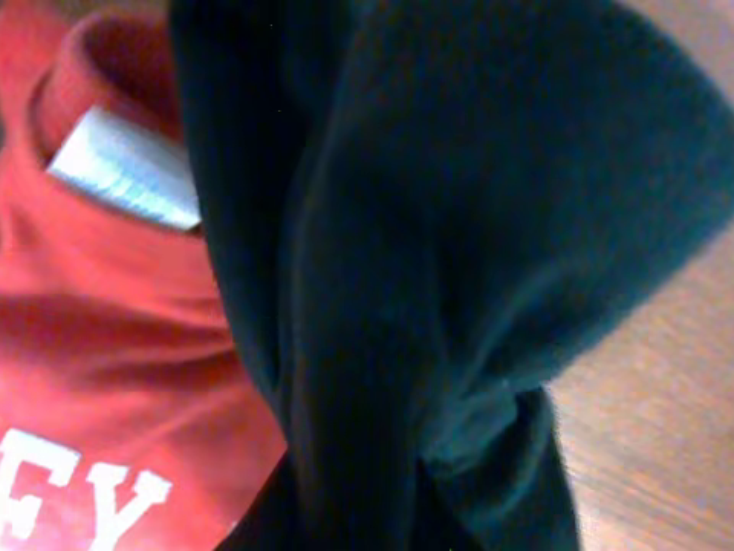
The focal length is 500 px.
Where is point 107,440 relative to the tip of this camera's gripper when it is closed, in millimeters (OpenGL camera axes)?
(-67, -10, -36)

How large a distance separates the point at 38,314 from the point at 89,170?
0.045m

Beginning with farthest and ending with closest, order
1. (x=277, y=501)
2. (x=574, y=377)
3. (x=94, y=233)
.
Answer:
(x=574, y=377) → (x=94, y=233) → (x=277, y=501)

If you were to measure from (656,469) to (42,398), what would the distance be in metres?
0.337

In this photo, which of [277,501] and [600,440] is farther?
[600,440]

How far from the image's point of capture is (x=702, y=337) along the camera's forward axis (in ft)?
1.005

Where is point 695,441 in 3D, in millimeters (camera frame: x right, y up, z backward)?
(208, -105, -316)

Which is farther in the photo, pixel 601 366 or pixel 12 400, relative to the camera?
pixel 601 366

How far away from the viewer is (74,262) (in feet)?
0.403

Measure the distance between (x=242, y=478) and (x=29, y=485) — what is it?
0.056 metres

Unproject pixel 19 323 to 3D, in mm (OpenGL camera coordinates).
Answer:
(-90, -12, -125)

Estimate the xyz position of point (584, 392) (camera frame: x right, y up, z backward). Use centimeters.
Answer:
(12.7, -6.8, -29.2)

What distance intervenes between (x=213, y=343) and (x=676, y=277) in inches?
11.02

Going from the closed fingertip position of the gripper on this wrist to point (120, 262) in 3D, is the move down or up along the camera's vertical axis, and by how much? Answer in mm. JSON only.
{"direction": "up", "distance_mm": 37}

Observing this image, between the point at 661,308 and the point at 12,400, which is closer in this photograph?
the point at 12,400

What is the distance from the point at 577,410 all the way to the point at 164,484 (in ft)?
0.787

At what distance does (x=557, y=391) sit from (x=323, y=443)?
0.794ft

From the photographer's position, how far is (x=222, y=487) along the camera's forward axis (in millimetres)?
136

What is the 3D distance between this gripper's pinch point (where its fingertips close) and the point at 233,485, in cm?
5.9

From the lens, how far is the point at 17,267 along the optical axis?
125 millimetres

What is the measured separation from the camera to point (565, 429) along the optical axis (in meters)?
0.292

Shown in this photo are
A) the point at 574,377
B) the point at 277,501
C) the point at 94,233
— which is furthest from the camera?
the point at 574,377

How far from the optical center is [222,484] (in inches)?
5.36

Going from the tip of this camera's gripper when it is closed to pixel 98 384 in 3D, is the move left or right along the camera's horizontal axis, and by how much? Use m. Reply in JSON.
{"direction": "left", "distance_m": 0.065}

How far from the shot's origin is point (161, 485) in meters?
0.135

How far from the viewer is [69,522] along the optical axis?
0.437ft

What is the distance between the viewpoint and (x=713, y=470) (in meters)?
0.323
